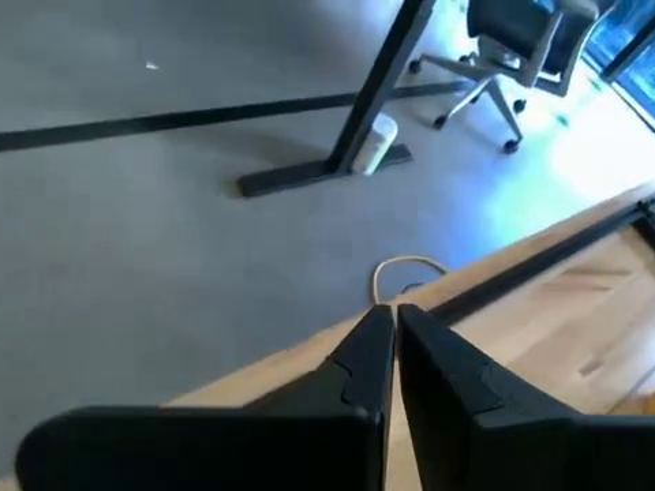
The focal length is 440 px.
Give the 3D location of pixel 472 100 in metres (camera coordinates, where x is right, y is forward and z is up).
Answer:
(0.705, 2.101, 0.704)

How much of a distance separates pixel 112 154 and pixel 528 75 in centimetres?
157.1

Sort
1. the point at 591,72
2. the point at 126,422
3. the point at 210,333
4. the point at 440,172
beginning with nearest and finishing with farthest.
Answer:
1. the point at 126,422
2. the point at 210,333
3. the point at 440,172
4. the point at 591,72

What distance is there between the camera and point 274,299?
128.0 centimetres

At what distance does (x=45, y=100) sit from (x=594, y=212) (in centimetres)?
154.6

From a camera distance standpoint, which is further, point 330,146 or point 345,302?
point 330,146

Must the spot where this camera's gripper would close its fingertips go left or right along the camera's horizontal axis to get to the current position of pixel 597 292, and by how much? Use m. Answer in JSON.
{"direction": "right", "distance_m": 0.290}

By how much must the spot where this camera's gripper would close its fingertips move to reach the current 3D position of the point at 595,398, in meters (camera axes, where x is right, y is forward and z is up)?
(0.238, 0.292, -0.126)

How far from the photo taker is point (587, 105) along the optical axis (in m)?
2.707

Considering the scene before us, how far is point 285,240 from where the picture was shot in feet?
4.587

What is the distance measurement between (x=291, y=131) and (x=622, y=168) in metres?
1.996

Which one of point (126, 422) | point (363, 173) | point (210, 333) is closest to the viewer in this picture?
point (126, 422)

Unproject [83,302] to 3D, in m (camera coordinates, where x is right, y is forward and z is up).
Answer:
(-0.601, 1.126, -0.140)

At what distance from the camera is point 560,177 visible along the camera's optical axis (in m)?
2.140

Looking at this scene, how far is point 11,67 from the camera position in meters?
1.442

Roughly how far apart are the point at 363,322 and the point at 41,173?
4.762ft

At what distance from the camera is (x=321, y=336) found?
0.344 metres

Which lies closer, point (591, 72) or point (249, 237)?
point (249, 237)

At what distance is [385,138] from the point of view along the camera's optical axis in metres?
1.500

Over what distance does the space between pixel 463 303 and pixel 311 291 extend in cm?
95.3

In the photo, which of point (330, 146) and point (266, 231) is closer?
point (266, 231)

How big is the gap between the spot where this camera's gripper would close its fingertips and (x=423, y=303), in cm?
28.3

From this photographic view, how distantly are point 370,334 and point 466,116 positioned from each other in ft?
7.413

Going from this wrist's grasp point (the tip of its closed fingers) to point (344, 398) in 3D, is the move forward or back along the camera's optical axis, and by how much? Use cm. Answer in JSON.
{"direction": "back", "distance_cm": 4.7}

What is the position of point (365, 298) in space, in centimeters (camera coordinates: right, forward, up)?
(11.9, 137.7, -16.4)

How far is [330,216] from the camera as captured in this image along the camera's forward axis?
1509mm

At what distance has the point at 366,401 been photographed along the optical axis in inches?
2.37
